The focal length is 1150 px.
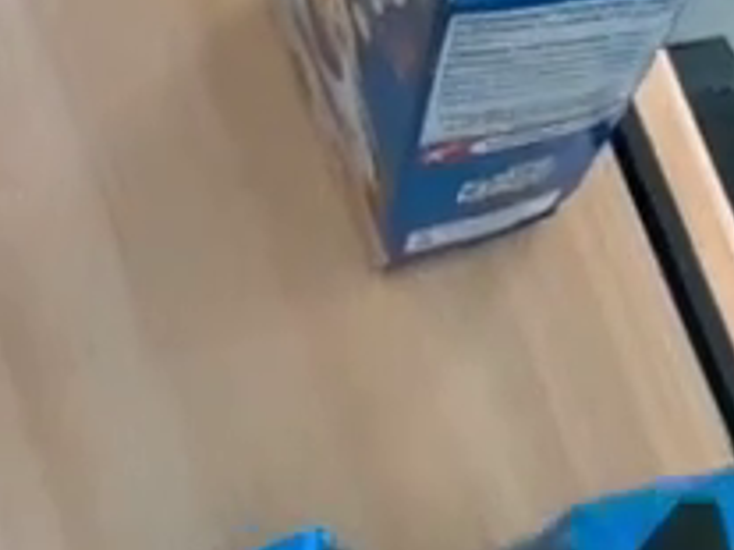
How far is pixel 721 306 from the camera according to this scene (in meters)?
0.270

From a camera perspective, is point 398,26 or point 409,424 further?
point 409,424

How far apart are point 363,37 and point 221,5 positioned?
0.089 meters

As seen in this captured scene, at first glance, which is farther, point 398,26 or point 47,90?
point 47,90

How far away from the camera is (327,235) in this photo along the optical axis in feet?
0.849

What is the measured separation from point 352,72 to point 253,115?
0.061 m

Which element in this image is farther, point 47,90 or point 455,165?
point 47,90

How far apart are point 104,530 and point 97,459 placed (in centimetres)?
1.4

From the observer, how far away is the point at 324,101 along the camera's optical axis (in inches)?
9.57

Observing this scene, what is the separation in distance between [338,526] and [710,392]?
0.285 feet

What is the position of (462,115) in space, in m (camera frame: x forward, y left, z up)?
(0.176, -0.015, 0.024)

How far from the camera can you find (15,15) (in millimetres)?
271

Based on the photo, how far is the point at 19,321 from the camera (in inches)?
9.91

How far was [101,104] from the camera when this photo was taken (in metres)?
0.265

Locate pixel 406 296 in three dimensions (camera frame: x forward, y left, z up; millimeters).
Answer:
(255, -9, -5)

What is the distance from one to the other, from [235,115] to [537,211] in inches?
2.76

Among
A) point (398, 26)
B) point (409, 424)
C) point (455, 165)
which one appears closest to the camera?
point (398, 26)

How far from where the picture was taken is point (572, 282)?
25.7 centimetres

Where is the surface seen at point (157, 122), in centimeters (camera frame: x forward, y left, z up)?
(26.5, 4.2, 3.2)

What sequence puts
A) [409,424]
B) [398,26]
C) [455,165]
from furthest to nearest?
[409,424]
[455,165]
[398,26]

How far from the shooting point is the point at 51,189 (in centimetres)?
26.0

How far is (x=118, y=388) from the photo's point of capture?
248mm

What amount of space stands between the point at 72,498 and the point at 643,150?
0.505 ft
